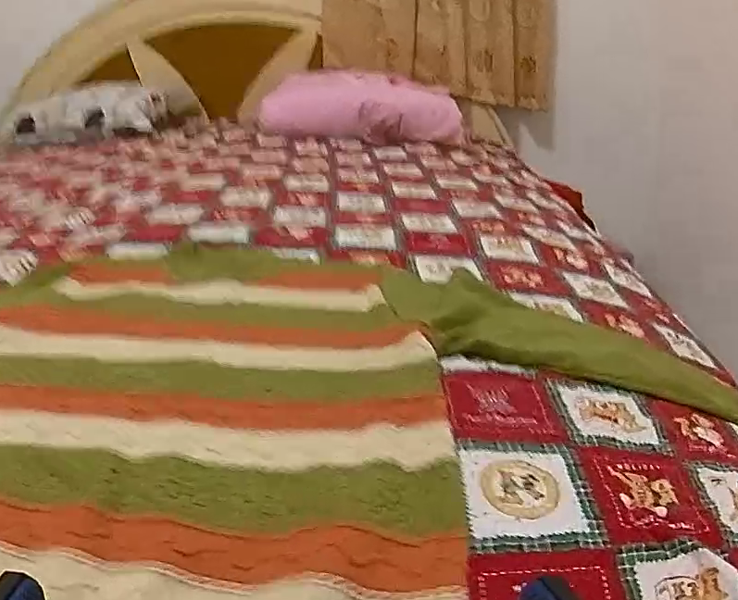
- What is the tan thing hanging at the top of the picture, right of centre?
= It is a curtain.
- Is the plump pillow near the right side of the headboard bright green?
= No, it's pink.
- Any idea how far the small knitted sweater @ [181, 459] is from the point at [594, 450] (metres)?
= 0.274
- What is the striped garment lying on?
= It is lying on a bed with a red and white patchwork-patterned cover.
